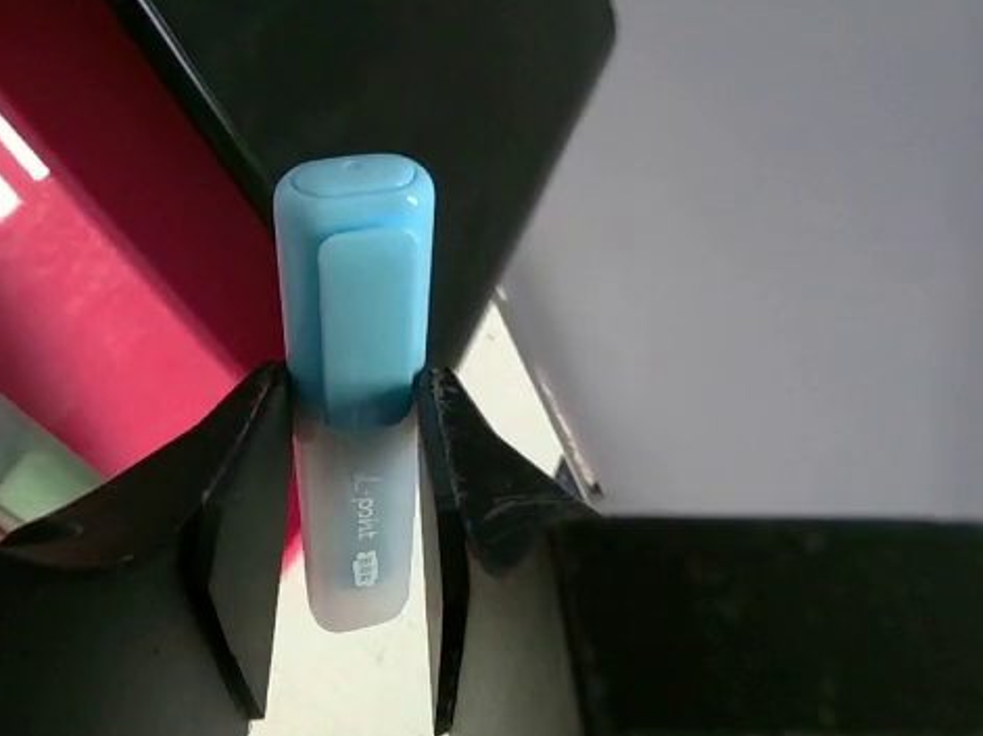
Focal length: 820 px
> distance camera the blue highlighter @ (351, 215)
Approx. 12.0 cm
